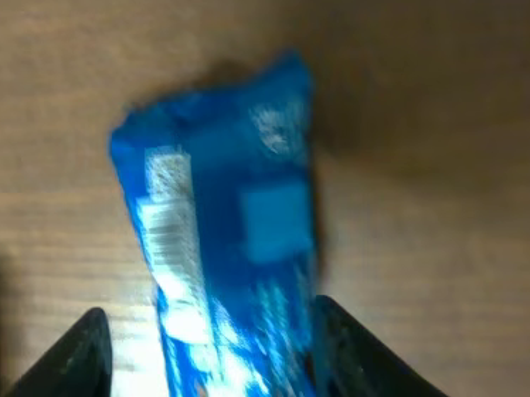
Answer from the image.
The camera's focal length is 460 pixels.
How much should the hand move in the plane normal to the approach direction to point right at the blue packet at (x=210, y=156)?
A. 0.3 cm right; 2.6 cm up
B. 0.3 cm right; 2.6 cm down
A. 0.3 cm right; 2.6 cm up
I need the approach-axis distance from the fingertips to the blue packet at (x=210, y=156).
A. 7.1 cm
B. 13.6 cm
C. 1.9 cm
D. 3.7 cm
D. 3.7 cm
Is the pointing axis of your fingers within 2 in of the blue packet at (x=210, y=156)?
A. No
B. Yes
B. Yes
